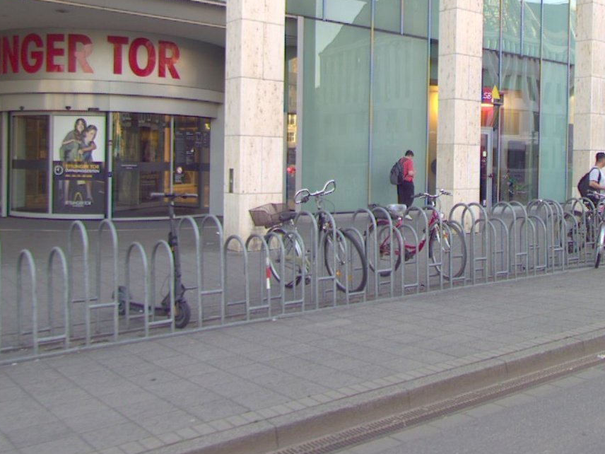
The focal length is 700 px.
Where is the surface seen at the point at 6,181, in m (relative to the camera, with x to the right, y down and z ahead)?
(-6.89, -1.07, 17.06)

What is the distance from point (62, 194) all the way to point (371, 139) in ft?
23.9

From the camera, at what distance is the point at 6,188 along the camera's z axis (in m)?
17.1

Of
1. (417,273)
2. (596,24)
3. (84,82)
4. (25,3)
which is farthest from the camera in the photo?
(596,24)

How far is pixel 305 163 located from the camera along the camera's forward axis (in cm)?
1615

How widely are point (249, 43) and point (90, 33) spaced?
5808 mm

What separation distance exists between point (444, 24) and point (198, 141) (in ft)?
22.0

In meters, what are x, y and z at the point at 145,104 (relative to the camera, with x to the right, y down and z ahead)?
(-3.54, -2.70, 16.21)

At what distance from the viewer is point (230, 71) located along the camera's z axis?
37.8 ft

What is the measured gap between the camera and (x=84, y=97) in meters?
15.9

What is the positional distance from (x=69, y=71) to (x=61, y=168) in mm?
2112

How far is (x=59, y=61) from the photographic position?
51.2ft

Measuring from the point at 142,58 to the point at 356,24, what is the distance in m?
5.05

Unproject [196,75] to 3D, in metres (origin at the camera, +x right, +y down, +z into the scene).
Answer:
(-2.49, -3.47, 16.67)

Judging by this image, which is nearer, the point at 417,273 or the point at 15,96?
the point at 417,273

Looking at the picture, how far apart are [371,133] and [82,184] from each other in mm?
6841

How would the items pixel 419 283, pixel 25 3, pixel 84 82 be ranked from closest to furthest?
pixel 419 283, pixel 25 3, pixel 84 82

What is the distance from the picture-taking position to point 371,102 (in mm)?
17092

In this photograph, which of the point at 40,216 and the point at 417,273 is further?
the point at 40,216

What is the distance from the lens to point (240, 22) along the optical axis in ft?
36.8

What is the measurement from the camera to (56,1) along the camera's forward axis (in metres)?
13.4

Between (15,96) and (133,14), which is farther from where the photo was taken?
(15,96)

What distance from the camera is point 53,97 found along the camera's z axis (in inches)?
627
